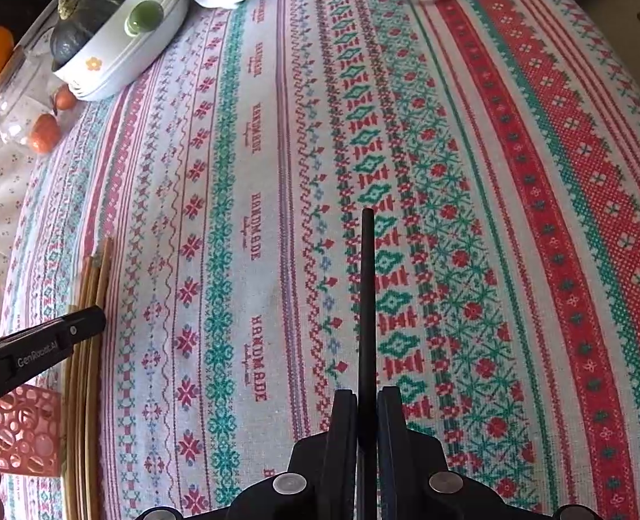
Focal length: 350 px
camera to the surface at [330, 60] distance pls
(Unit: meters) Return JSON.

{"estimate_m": 0.247}

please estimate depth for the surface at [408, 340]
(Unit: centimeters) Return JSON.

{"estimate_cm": 16.0}

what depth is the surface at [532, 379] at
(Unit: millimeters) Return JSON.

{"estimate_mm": 129}

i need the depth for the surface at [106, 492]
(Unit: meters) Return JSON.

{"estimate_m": 0.216}

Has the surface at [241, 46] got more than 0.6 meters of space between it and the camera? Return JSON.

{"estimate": false}

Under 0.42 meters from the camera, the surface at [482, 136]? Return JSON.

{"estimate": true}

